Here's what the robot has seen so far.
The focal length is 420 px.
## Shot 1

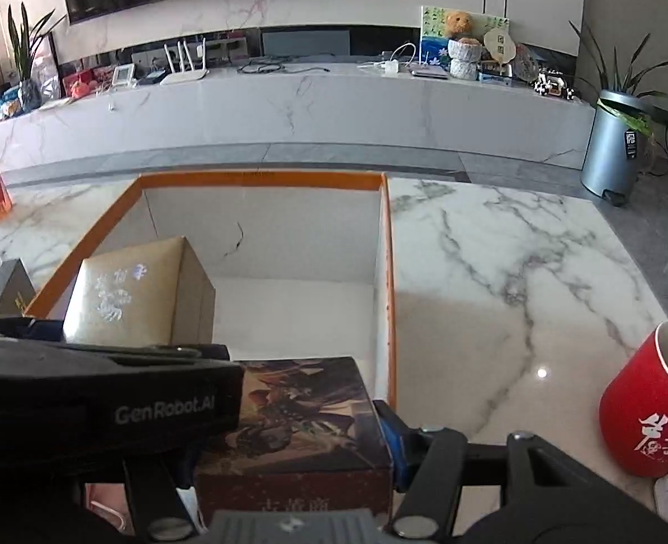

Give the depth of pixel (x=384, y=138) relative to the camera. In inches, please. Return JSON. {"result_in": 64.4}
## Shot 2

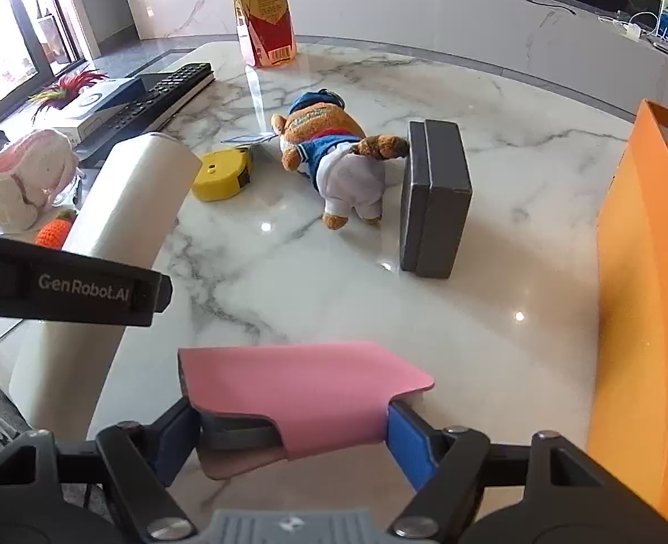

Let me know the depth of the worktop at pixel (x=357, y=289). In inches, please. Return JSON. {"result_in": 10.2}
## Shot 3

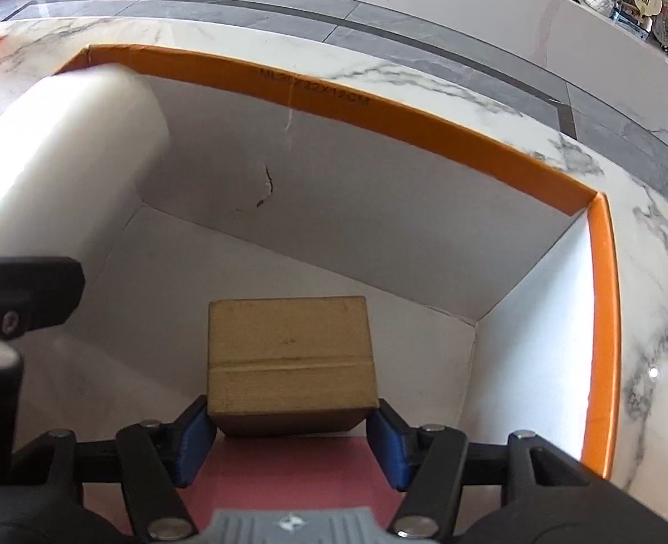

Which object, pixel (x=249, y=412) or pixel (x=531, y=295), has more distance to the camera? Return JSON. {"result": "pixel (x=531, y=295)"}
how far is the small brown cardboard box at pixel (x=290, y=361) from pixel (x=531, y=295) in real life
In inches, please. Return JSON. {"result_in": 4.1}
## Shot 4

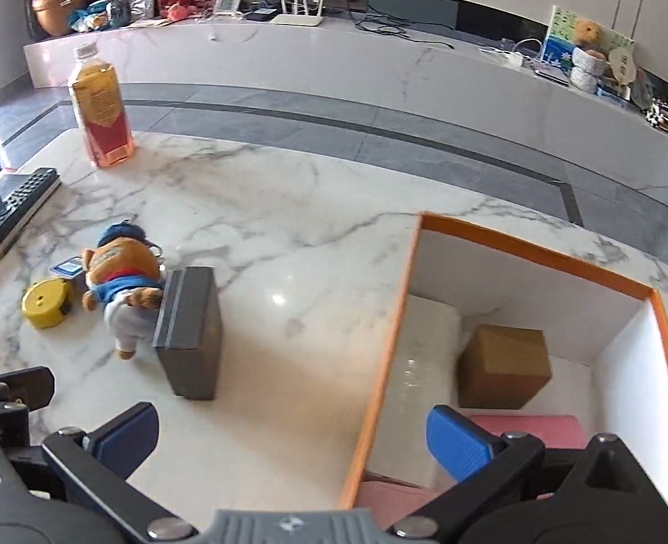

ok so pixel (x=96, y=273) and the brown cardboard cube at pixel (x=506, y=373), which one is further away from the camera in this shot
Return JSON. {"result": "pixel (x=96, y=273)"}
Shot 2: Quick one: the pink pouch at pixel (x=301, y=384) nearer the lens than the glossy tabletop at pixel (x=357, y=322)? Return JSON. {"result": true}
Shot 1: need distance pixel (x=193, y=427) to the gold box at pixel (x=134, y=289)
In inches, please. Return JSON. {"result_in": 3.4}
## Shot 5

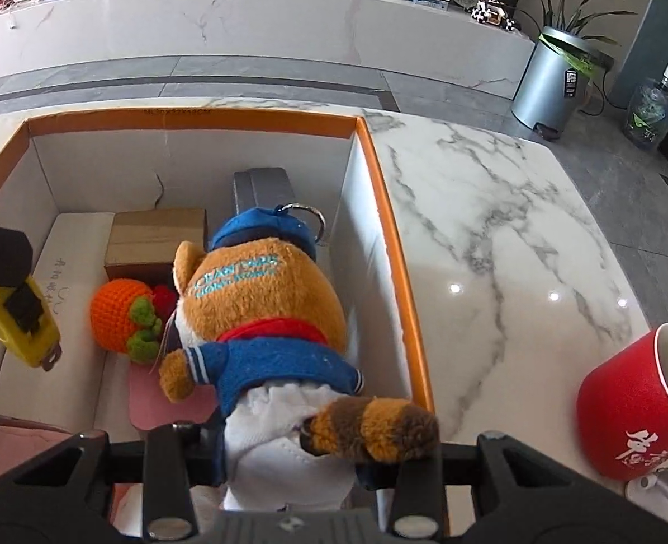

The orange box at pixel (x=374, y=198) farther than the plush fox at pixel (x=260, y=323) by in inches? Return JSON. {"result_in": 3.2}
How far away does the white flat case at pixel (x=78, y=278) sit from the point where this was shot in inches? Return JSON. {"result_in": 8.8}
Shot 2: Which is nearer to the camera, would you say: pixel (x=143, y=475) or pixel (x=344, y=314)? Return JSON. {"result": "pixel (x=143, y=475)"}
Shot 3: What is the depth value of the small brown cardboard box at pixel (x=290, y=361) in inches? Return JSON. {"result_in": 4.5}
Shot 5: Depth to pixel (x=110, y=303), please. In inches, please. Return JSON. {"result_in": 7.7}
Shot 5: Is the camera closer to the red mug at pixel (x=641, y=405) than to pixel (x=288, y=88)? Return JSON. {"result": true}
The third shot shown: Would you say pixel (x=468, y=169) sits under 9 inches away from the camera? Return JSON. {"result": true}
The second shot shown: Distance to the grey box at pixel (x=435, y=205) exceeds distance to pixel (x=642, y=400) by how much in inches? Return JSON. {"result_in": 3.0}
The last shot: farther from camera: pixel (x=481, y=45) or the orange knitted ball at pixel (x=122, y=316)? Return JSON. {"result": "pixel (x=481, y=45)"}
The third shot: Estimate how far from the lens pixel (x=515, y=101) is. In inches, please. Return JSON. {"result_in": 41.8}
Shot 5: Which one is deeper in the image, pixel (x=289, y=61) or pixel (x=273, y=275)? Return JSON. {"result": "pixel (x=289, y=61)"}
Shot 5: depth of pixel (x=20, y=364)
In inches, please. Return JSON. {"result_in": 7.1}
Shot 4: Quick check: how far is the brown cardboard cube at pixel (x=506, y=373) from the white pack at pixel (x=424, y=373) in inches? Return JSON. {"result_in": 2.3}
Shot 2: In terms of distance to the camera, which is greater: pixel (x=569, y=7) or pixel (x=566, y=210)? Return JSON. {"result": "pixel (x=569, y=7)"}
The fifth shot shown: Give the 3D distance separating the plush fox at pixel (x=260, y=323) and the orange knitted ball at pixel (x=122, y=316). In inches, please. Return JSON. {"result_in": 4.4}
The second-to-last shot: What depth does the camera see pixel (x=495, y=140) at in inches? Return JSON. {"result_in": 59.2}
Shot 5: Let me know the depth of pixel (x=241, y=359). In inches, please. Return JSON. {"result_in": 4.2}
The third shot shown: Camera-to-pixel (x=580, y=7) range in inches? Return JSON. {"result_in": 38.4}
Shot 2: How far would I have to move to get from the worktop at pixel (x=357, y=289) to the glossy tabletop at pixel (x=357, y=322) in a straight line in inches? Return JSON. {"result_in": 1.0}
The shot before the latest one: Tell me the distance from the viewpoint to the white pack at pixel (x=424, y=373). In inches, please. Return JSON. {"result_in": 11.5}
